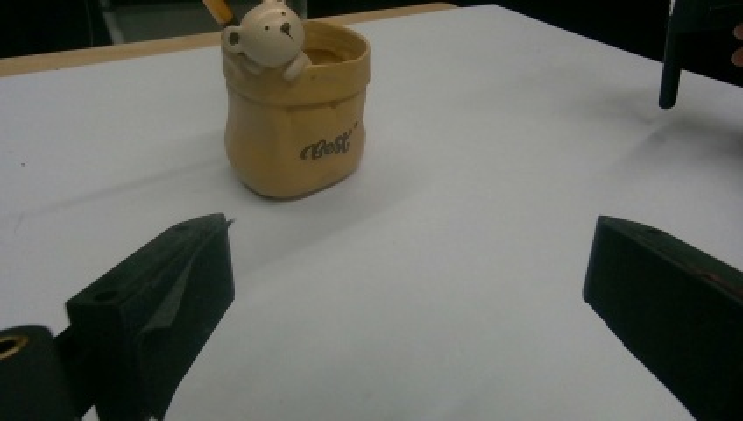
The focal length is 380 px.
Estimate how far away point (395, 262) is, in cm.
19.6
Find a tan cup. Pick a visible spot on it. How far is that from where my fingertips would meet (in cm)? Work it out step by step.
Where the fingertips would meet: pixel (406, 232), depth ≈ 11.2 cm
Tan cup: pixel (295, 134), depth ≈ 19.2 cm
Forward = object depth − fingertip depth = 19.2 − 11.2 = 8.0 cm
Right of the fingertips ≈ -4.9 cm
Down from the fingertips ≈ -4.5 cm
Distance = √(forward² + right² + down²) = √(8.0² + (-4.9)² + (-4.5)²) = 10.4 cm
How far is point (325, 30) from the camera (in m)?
0.225
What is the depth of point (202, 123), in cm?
27.3
